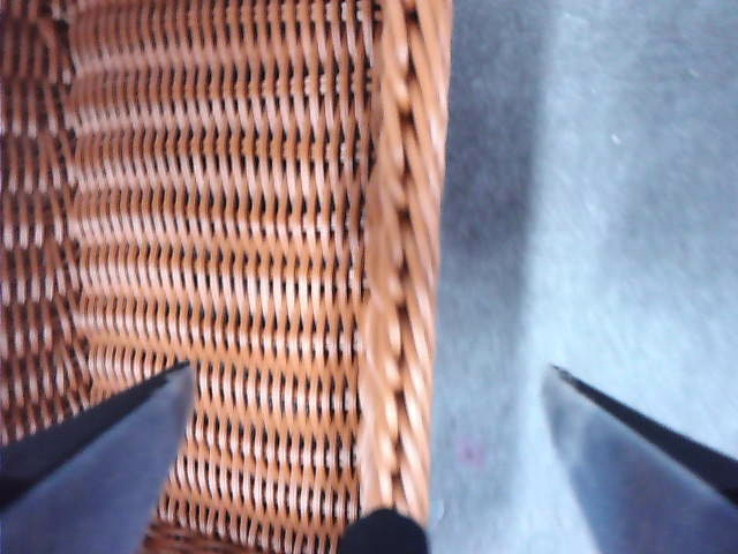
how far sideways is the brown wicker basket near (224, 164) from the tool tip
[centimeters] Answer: Left: 5.4 centimetres.
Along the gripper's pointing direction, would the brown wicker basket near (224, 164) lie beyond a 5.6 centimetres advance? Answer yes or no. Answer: Yes.
